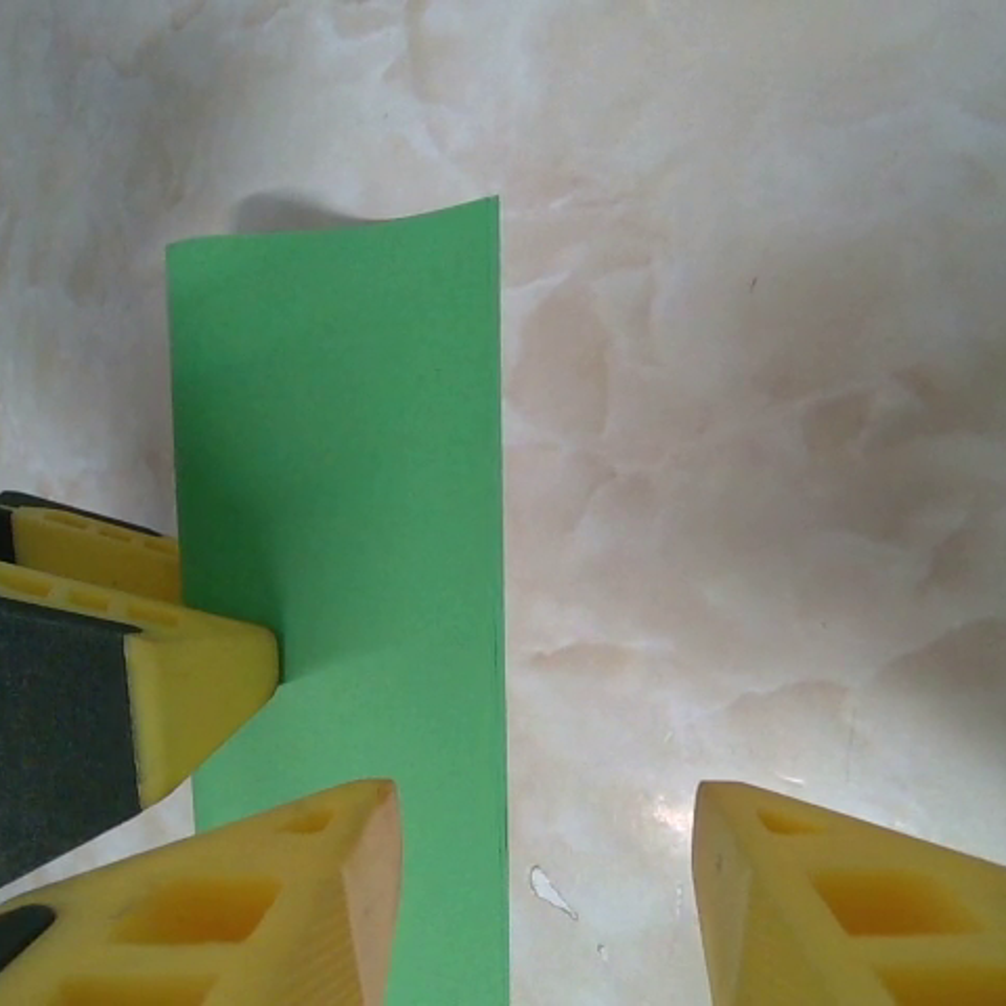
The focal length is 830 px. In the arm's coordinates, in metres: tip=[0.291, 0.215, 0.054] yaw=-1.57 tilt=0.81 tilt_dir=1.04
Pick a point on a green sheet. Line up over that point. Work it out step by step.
Green sheet: pixel (336, 355)
Going straight down, the gripper lands at: (739, 725)
Error right in the image ≈ -0.090 m
Error up in the image ≈ 0.063 m
Image right, in the arm's axes = (cos(yaw), sin(yaw)) = (cos(-1.57), sin(-1.57)) = (0.001, -1.000)
Image up, in the arm's axes = (-sin(yaw), cos(yaw)) = (1.000, 0.001)
Move = error right × image right + error up × image up = -0.090 × (0.001, -1.000) + 0.063 × (1.000, 0.001) = (0.063, 0.090) m
Target = tip + move = (0.291, 0.215) + (0.063, 0.090) = (0.354, 0.305) m
Length of the move = √(0.063² + 0.090²) = 0.110 m
Lined up already (within 0.02 m)? 0.110 ≥ 0.02, so no
